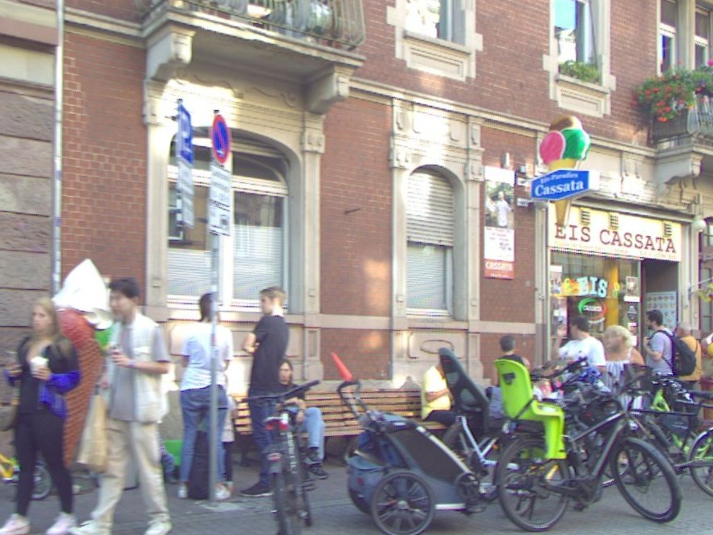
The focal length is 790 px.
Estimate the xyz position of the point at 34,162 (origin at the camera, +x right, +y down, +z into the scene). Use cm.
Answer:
(-309, -99, 727)

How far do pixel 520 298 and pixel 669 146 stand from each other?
4039 millimetres

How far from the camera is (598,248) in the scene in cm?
1339

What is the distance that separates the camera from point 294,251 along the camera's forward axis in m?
9.54

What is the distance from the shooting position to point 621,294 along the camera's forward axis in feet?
45.6

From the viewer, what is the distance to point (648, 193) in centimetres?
1458

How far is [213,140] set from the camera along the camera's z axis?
6722 millimetres

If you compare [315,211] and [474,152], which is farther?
[474,152]

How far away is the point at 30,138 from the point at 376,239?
465 centimetres

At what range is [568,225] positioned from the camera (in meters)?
13.0

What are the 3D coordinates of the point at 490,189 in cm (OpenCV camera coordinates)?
(182, -104, 1192)

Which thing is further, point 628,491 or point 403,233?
point 403,233

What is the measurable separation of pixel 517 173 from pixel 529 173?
215 mm

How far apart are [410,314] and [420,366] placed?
909mm

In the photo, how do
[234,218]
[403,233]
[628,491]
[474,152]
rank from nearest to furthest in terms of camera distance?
[628,491] → [234,218] → [403,233] → [474,152]

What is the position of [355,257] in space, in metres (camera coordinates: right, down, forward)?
(-0.04, -0.12, 10.13)

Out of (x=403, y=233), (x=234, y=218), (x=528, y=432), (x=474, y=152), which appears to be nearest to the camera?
(x=528, y=432)

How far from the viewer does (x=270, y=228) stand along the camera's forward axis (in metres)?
9.70

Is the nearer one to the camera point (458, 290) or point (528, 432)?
point (528, 432)

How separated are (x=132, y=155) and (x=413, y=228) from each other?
4.33 meters

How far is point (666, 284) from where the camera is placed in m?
14.9

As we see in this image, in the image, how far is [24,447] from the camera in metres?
5.22

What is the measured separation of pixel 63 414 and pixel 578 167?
819cm
